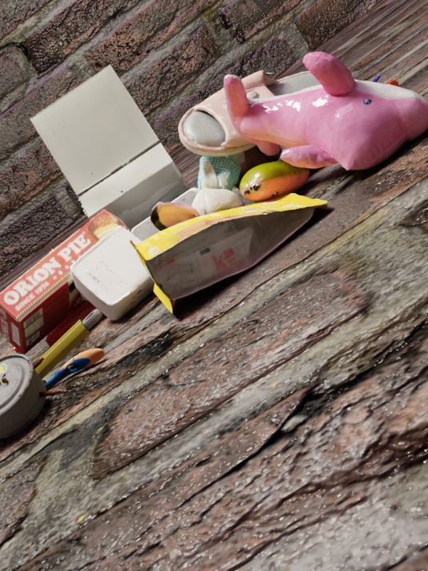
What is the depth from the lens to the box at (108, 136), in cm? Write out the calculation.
Edge pixels: (68, 92), (148, 216)
Actual size across the view ≈ 24.6 cm
Size in pixels = √((148 - 68)² + (216 - 92)²) = 148 px
Focal length ≈ 740 px
Depth = focal length × actual size / size in pixels = 740 × 24.6 / 148 = 123.0 cm
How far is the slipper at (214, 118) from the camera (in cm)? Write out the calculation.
Edge pixels: (186, 148), (311, 73)
Actual size across the view ≈ 21.3 cm
Size in pixels = √((311 - 186)² + (148 - 73)²) = 146 px
Depth = focal length × actual size / size in pixels = 740 × 21.3 / 146 = 108.0 cm
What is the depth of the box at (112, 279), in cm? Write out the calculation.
Edge pixels: (80, 292), (140, 239)
Actual size across the view ≈ 11.9 cm
Size in pixels = √((140 - 80)² + (292 - 239)²) = 80 px
Depth = focal length × actual size / size in pixels = 740 × 11.9 / 80 = 110.1 cm
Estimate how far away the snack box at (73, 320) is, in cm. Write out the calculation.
Edge pixels: (46, 343), (90, 303)
Actual size across the view ≈ 9.7 cm
Size in pixels = √((90 - 46)² + (343 - 303)²) = 59 px
Depth = focal length × actual size / size in pixels = 740 × 9.7 / 59 = 121.7 cm
